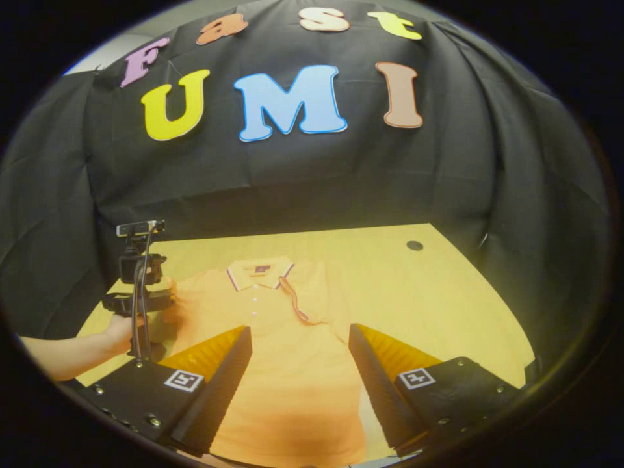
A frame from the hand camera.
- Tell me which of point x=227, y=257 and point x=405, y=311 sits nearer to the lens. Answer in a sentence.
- Point x=405, y=311 is in front.
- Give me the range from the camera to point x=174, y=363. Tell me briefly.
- About 7.4 cm from the camera.
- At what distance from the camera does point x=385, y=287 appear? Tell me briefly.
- 42.8 cm or so.
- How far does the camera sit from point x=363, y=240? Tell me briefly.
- Approximately 62.0 cm.
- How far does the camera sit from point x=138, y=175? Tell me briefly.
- 55.2 cm, roughly.
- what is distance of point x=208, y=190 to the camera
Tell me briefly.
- Roughly 60.8 cm from the viewpoint.
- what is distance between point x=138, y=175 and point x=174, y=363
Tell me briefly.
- Close to 82.1 cm.
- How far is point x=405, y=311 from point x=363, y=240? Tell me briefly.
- roughly 30.4 cm
